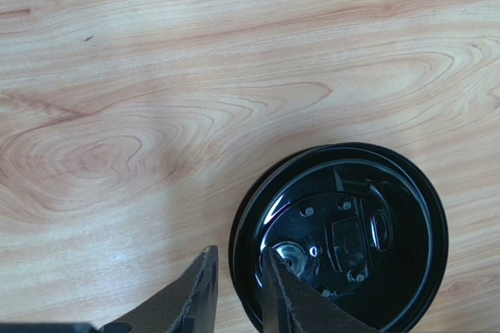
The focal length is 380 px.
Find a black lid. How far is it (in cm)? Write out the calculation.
Pixel: (342, 207)
Edges: (230, 237), (447, 237)
Size in pixels = 447 - 230 = 217 px
Actual size: about 9.1 cm
Depth = focal length * actual size / size in pixels = 380 * 9.1 / 217 = 15.9 cm
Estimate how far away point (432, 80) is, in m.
0.180
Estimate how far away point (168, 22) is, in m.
0.160
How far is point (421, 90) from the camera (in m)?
0.180
